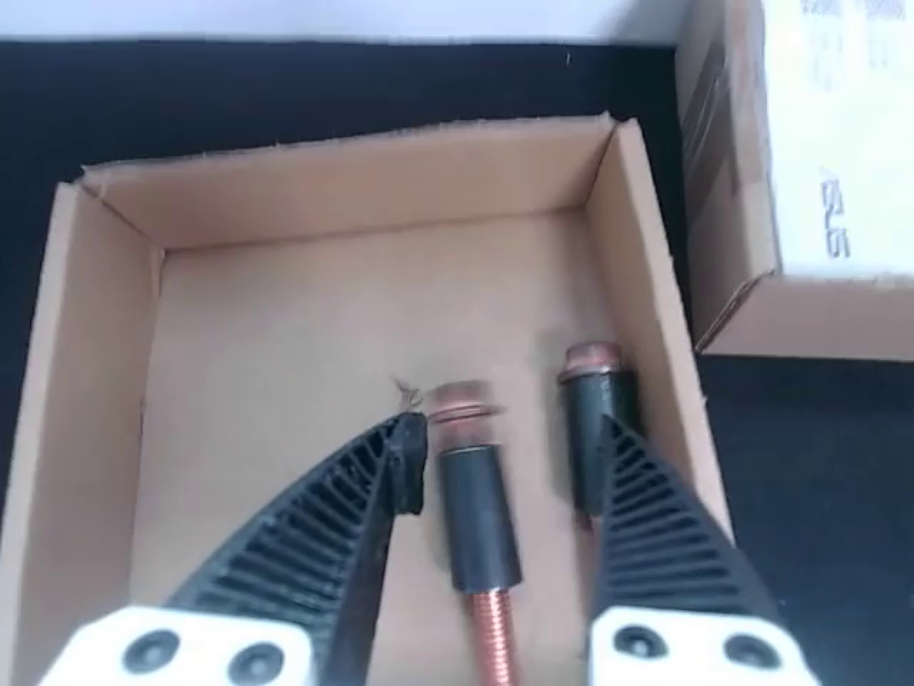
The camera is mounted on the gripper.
the dark cylindrical metal sleeve seen at 477,515 width across (meters) = 0.017
the dark cylindrical metal sleeve seen at 477,515 longest visible dimension (meters) = 0.037
closer to camera (the dark cylindrical metal sleeve seen at 477,515 vs the cardboard box seen at 236,300) = dark cylindrical metal sleeve
